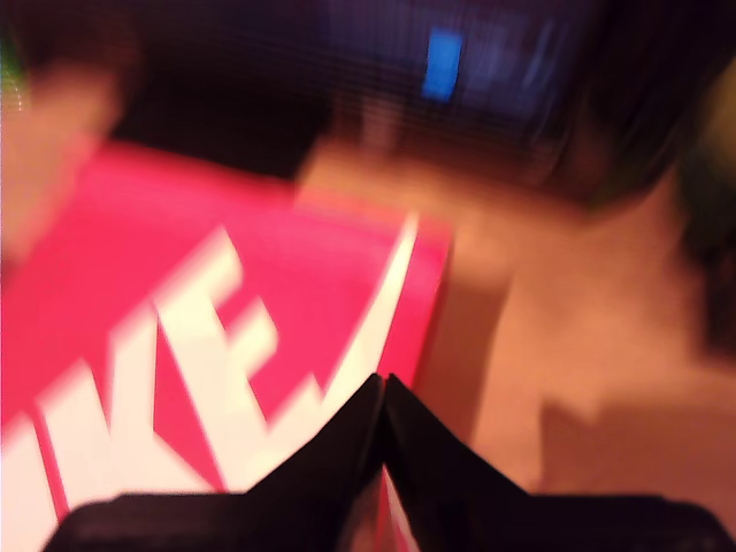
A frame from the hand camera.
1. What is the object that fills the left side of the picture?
It is a bright red, box-like object with big white letters and a white swoosh on it.
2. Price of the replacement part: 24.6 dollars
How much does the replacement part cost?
The replacement part costs 24.6 dollars.
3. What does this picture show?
It is a blurry view past a dark gripper of a bright red surface with large white lettering, resting on a tan surface.
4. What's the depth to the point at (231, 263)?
roughly 27.3 cm
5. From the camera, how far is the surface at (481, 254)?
roughly 39.6 cm
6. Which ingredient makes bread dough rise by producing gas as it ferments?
Yeast
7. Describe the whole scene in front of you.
Two dark gripper fingers come in from the bottom, over or near a red box-like object with white lettering on a tan surface. Behind it the background is dark, with a small glowing blue rectangle near the top. Everything is quite blurry, and there are hints of green at the edges.
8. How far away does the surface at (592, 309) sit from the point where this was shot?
roughly 36.9 cm
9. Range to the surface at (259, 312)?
roughly 25.9 cm
